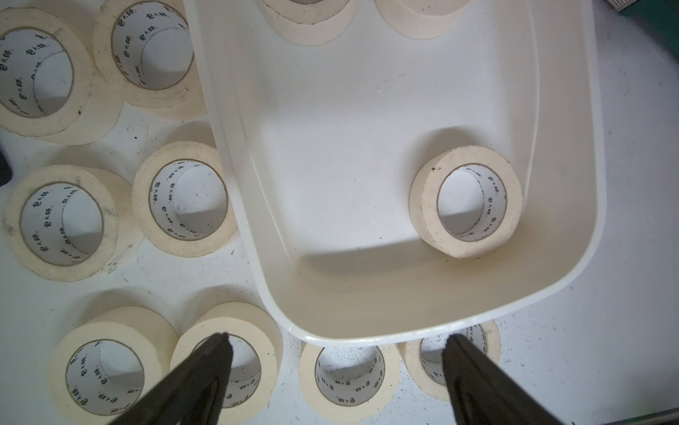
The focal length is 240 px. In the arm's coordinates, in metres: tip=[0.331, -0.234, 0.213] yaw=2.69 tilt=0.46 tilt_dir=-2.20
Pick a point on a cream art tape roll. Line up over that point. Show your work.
Cream art tape roll: pixel (182, 207)
Where the gripper would land: (324, 252)
Offset right in the picture ≈ -0.167 m
Offset up in the picture ≈ 0.053 m
Picture right, in the arm's axes = (cos(yaw), sin(yaw)) = (cos(2.69), sin(2.69)) = (-0.900, 0.436)
Picture up, in the arm's axes = (-sin(yaw), cos(yaw)) = (-0.436, -0.900)
Move = offset right × picture right + offset up × picture up = -0.167 × (-0.900, 0.436) + 0.053 × (-0.436, -0.900) = (0.127, -0.121) m
Target = tip + move = (0.331, -0.234) + (0.127, -0.121) = (0.458, -0.355) m
Length of the move = √(0.127² + (-0.121)²) = 0.175 m
Lined up already (within 0.02 m)? 0.175 ≥ 0.02, so no
